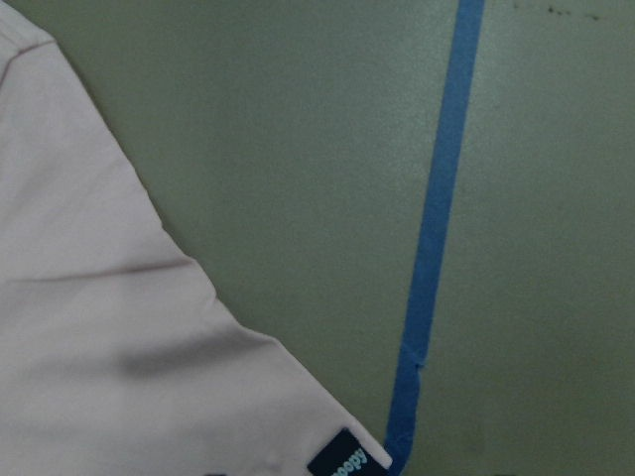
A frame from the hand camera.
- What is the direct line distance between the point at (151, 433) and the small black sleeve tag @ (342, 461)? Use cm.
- 7.1 centimetres
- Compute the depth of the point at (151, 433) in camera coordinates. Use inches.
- 6.6 inches
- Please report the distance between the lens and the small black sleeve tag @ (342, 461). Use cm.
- 16.3 centimetres
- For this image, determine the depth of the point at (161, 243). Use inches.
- 7.0 inches
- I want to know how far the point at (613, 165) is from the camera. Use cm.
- 17.9 centimetres
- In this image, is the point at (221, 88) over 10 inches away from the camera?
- no
